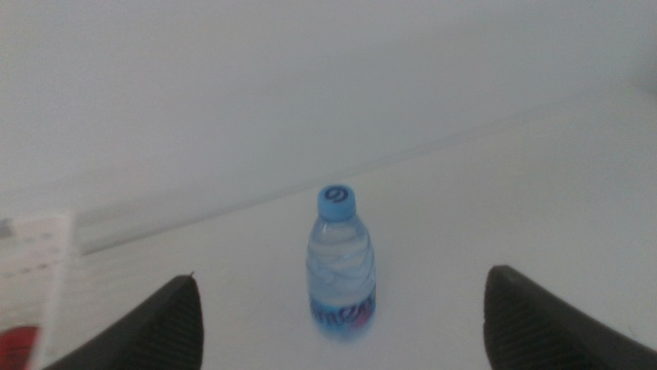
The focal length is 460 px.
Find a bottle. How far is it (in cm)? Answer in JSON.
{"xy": [341, 272], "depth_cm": 41.4}
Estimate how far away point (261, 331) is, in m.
0.486
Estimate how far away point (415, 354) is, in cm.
45.5
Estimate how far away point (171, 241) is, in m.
0.595
